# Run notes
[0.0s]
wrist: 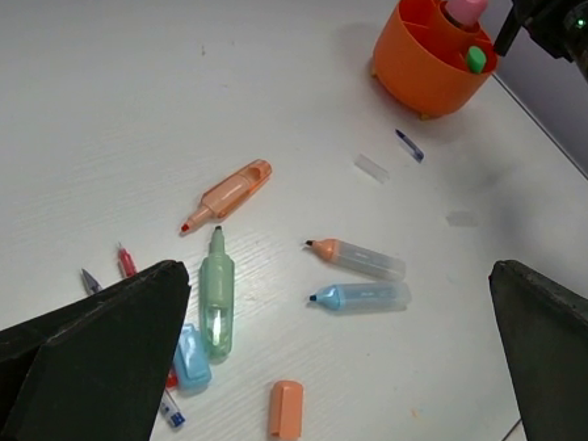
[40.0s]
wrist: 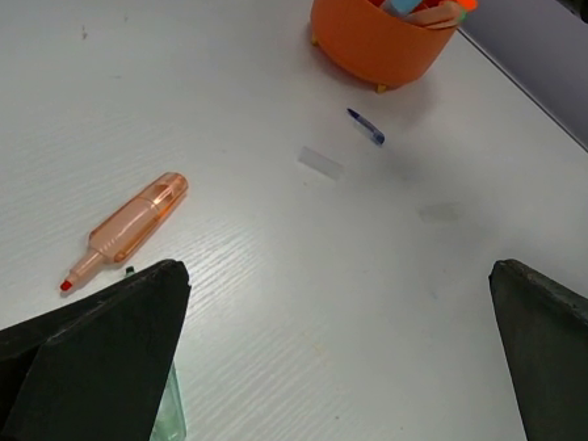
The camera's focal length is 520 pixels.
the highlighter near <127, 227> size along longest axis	11.4 cm
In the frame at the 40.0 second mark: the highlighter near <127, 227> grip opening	3.0 cm
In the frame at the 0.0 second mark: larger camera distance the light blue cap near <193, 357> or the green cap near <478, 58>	the green cap
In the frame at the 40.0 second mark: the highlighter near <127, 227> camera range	34.3 cm
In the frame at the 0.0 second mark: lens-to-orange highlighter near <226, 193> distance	46.0 cm
